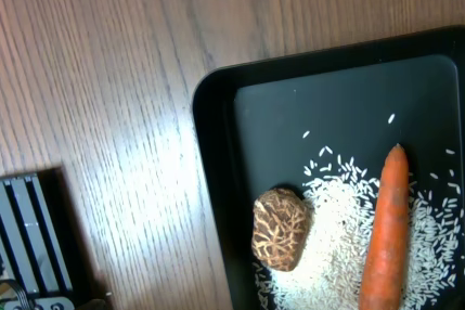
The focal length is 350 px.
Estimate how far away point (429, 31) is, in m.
0.198
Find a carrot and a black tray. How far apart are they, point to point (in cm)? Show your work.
Carrot: at (384, 267), depth ≈ 24.8 cm
Black tray: at (423, 76), depth ≈ 23.7 cm
Offset in the image plane ≈ 13.3 cm
Depth offset = 24.8 - 23.7 = 1.1 cm
Total distance = sqrt(offset in the image plane^2 + depth offset^2) = sqrt(13.3^2 + 1.1^2) = 13.3 cm
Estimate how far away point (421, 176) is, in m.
0.253
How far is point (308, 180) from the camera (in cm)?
26.4
